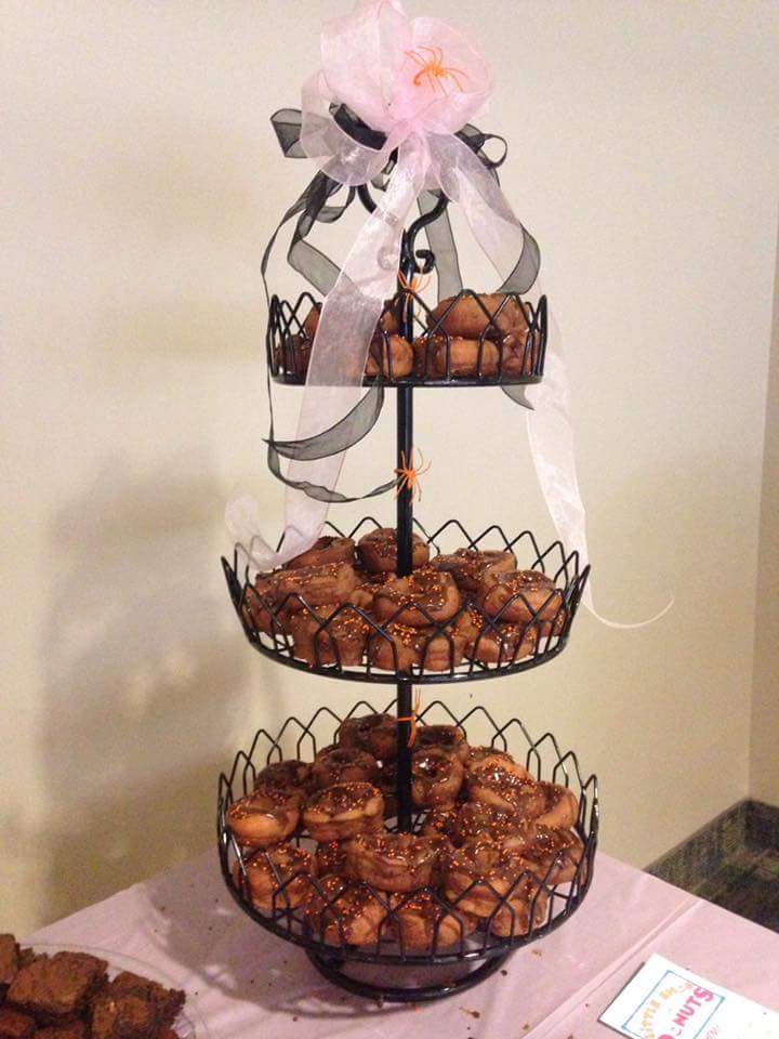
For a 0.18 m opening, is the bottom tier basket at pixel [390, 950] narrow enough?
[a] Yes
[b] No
[b] No
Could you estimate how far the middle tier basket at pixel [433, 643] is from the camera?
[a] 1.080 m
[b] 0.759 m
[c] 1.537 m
[a] 1.080 m
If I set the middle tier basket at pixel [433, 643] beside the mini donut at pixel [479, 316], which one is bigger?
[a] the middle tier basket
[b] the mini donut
[a] the middle tier basket
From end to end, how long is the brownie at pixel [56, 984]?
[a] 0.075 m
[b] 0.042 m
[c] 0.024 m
[a] 0.075 m
